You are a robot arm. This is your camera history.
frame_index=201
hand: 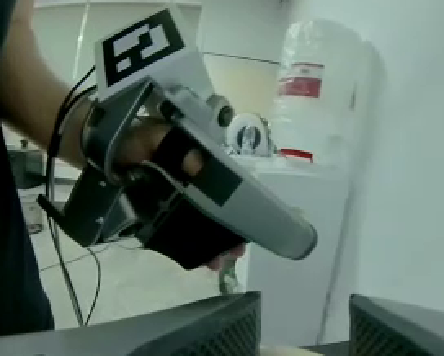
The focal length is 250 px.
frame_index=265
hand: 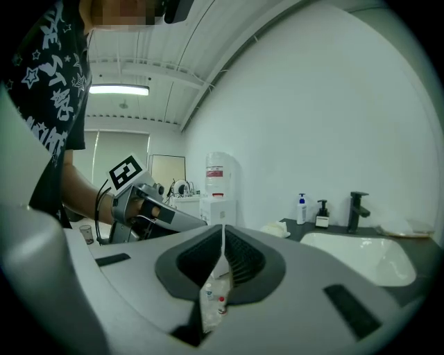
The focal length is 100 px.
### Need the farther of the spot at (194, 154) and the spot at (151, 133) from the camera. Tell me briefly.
Farther: the spot at (151, 133)

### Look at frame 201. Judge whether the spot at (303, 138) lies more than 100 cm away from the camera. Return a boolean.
False

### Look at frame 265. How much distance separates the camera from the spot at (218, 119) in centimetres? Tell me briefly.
Around 144.1 cm.

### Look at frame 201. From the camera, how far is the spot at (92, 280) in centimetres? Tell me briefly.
Estimated at 164.1 cm.

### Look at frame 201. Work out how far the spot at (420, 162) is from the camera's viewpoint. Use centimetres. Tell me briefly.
37.5 cm from the camera.

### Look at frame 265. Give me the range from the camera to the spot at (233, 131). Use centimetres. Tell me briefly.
Roughly 113.9 cm from the viewpoint.

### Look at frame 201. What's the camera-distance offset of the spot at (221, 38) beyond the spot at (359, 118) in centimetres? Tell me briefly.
Estimated 256.9 cm.

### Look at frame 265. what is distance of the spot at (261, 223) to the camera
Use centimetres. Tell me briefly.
Estimated at 76.9 cm.

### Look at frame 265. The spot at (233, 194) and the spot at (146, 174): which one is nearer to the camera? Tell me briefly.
The spot at (146, 174) is the nearer one.

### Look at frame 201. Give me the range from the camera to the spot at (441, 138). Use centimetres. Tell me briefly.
I'd estimate 32.0 cm.

